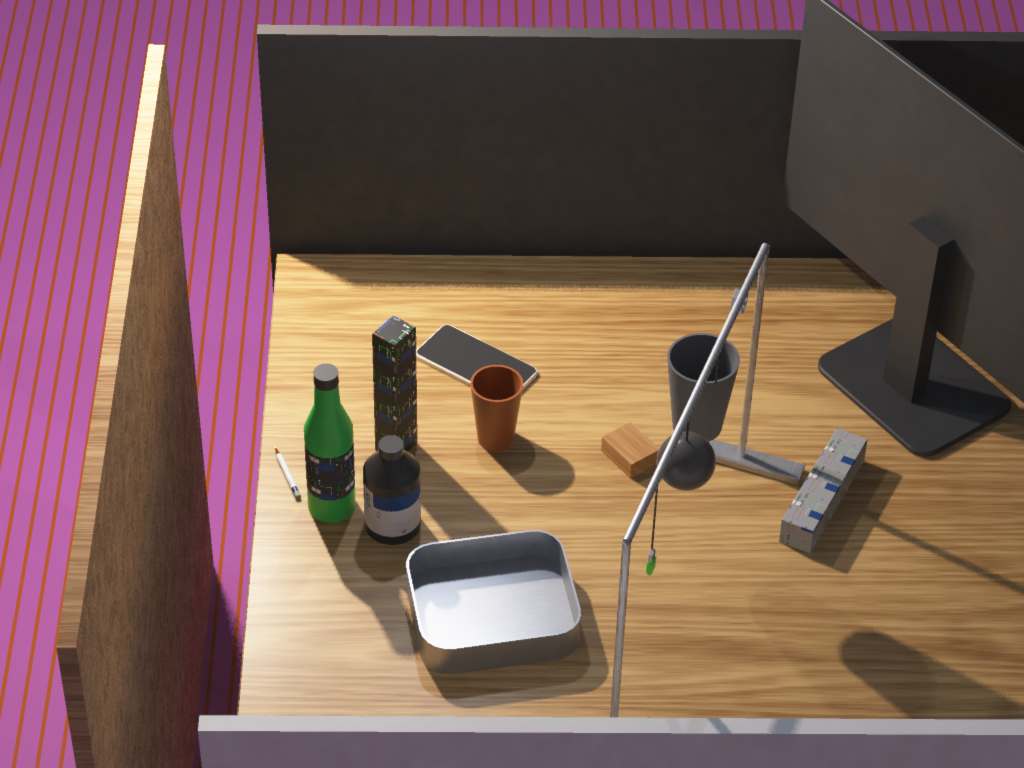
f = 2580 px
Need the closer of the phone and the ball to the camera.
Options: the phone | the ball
the ball
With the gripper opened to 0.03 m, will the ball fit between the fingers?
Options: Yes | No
No
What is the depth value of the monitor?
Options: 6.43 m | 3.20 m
3.20 m
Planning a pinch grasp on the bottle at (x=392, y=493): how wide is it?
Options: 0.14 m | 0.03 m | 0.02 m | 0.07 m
0.07 m
